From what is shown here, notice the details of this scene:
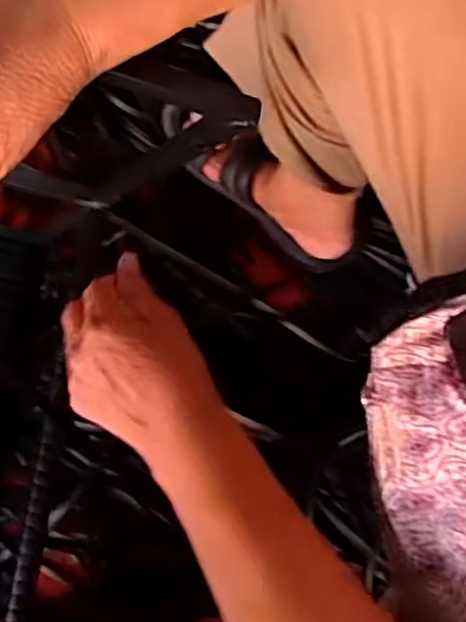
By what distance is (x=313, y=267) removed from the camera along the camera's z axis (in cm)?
81.6

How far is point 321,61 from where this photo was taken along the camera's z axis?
16.76 inches

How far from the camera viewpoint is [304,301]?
2.645 feet

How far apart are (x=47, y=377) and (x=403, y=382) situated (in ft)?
1.691

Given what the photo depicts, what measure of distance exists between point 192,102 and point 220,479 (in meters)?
0.202

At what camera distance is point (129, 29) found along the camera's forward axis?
286 mm

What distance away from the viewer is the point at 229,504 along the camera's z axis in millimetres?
387

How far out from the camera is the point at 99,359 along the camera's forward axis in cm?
42.9

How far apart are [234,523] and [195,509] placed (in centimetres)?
3.1

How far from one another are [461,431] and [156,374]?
177mm

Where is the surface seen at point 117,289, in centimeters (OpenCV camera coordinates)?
(-7.5, -1.6, 45.9)

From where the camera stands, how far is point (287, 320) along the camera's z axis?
78.7cm

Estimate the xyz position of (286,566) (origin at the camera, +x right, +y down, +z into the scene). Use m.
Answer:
(0.025, 0.119, 0.369)

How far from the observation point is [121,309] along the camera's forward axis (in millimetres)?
446

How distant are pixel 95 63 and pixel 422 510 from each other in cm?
26.3

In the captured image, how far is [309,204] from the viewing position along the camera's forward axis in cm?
72.3

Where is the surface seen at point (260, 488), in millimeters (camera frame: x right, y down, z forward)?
(14, 91, 403)
